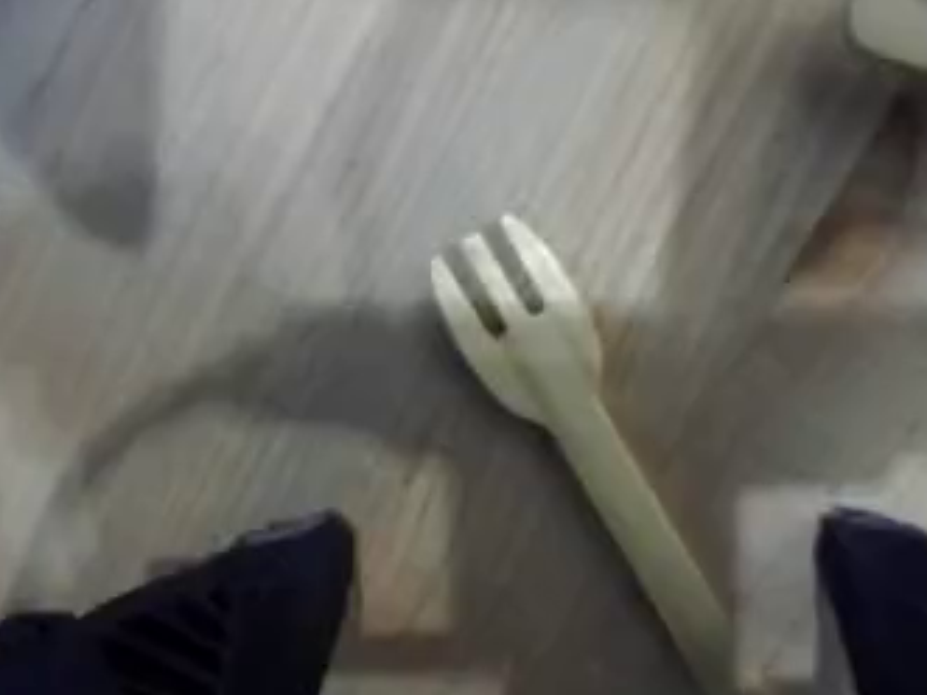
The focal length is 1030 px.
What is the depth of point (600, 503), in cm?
20.4
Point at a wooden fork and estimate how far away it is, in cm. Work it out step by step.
Position in the image: (525, 332)
Edge pixels: (466, 238), (730, 654)
Span in the image = √((730 − 466)² + (654 − 238)²) = 493 px
Real span ≈ 9.8 cm
Depth = focal length × real span ÷ span in the image = 1030 × 9.8 ÷ 493 = 20.5 cm
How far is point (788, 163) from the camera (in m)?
0.19
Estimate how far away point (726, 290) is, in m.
0.20
